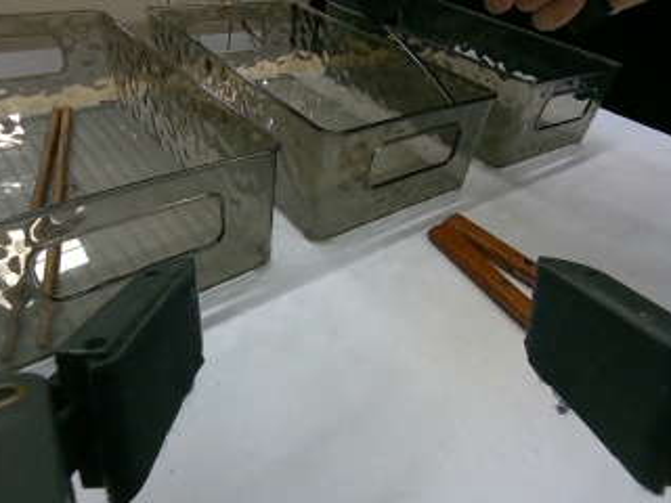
i need the depth for the surface at (193, 468)
Report lengths in inches. No need to be exact. -> 7 inches
Which is nearer in depth, the surface at (168, 86) or the surface at (594, 382)? -> The surface at (594, 382)
How far off is the surface at (168, 86) from the surface at (594, 382) (inches)? No need to be exact. -> 12 inches
which one is more distant the surface at (378, 445) or the surface at (221, 114) -> The surface at (221, 114)
Given the surface at (426, 460) and the surface at (435, 288), return the one closer to the camera. -> The surface at (426, 460)
How far apart are the surface at (426, 460) and the surface at (435, 288) in real space, point to point (inches)? No need to be exact. -> 4 inches
